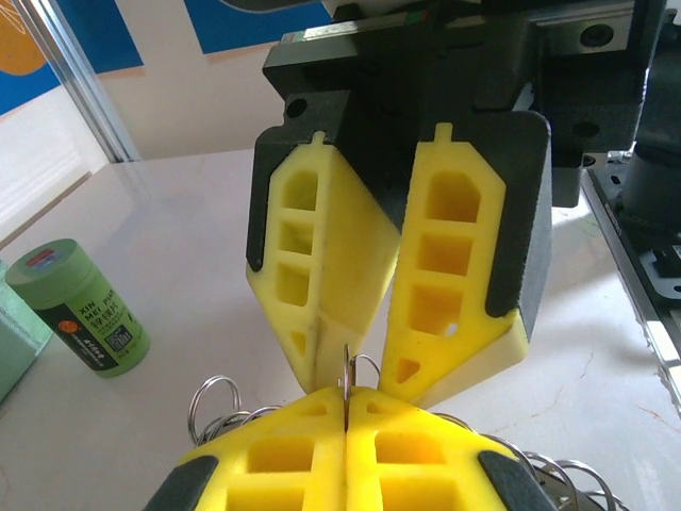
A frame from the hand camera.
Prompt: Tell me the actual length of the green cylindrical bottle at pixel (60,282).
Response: Around 4.5 inches.

